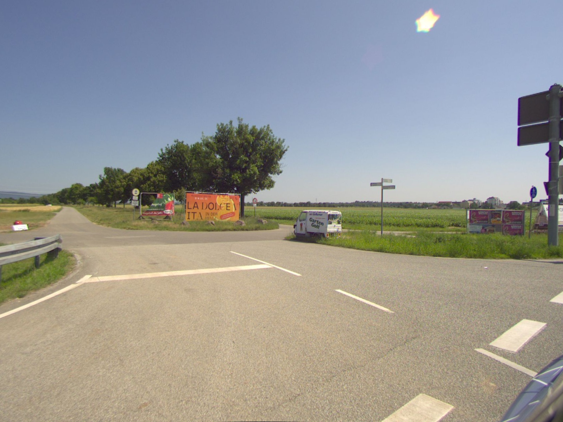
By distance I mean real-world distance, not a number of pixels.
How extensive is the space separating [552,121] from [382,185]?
7975 millimetres

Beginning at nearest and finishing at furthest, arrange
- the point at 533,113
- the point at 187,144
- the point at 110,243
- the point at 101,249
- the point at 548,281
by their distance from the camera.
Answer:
the point at 548,281 → the point at 101,249 → the point at 110,243 → the point at 533,113 → the point at 187,144

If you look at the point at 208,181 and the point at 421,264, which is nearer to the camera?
the point at 421,264

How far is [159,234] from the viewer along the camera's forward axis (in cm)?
2187

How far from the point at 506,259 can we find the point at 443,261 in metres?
2.41

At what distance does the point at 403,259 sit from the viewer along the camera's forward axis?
11063 mm

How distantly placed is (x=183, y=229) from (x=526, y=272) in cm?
2295

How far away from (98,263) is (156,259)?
5.14ft

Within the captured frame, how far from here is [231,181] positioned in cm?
3971

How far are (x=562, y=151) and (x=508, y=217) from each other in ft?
32.8

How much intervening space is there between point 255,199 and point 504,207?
73.5 ft

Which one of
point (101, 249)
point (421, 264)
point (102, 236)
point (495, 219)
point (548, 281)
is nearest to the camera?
point (548, 281)

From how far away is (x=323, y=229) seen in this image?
54.8ft

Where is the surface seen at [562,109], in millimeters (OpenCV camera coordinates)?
(11143, -3887, 14482)

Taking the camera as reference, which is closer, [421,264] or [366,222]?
[421,264]

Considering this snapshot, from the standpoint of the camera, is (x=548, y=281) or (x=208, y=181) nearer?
(x=548, y=281)

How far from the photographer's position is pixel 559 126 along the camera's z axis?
47.4ft

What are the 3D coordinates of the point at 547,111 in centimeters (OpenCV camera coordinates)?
(1106, -399, 1515)

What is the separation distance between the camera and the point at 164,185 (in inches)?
2364

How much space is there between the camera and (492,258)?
1172cm

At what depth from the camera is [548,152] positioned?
14.9m

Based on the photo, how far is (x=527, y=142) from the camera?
1579cm

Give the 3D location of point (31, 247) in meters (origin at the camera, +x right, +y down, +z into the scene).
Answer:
(-4.92, 0.68, 6.64)
